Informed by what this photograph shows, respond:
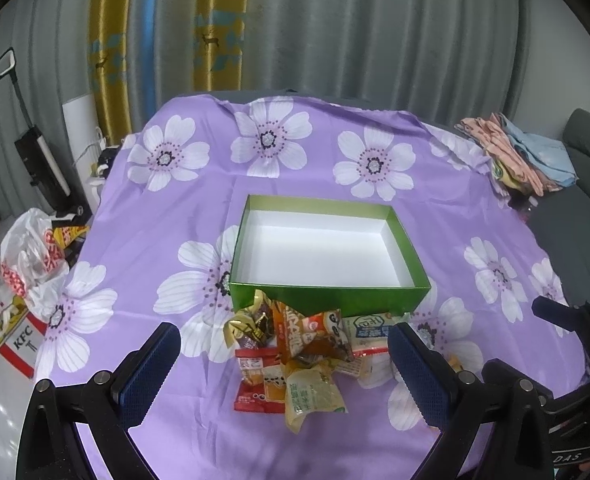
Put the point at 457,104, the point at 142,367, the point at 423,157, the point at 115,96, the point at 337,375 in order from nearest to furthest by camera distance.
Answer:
1. the point at 142,367
2. the point at 337,375
3. the point at 423,157
4. the point at 115,96
5. the point at 457,104

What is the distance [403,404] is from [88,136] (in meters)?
1.299

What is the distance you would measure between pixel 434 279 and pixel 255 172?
1.661 ft

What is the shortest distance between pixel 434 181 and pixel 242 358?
649 mm

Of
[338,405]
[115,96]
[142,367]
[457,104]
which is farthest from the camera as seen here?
[457,104]

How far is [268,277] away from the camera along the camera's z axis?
0.378 m

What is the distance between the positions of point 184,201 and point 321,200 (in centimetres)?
29.1

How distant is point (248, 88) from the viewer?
0.917 metres

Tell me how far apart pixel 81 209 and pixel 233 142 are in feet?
3.455

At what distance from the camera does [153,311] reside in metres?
0.301

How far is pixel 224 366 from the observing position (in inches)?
10.30

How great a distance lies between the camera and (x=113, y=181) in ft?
1.612

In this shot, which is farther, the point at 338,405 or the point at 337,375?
the point at 337,375

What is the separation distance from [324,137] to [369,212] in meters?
0.282

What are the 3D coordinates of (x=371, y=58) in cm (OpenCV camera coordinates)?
(34.0, -78.8, 83.4)

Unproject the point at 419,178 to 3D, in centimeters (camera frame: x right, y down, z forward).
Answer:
(35.0, -17.6, 62.5)

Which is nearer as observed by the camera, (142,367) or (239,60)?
(142,367)

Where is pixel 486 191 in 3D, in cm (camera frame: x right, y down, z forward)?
(62.2, -16.4, 62.0)

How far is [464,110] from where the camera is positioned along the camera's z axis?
37.39 inches

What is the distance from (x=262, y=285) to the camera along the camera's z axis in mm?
279

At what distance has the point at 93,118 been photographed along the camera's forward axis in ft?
2.338

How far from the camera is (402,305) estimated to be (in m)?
0.319

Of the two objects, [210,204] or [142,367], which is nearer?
[142,367]
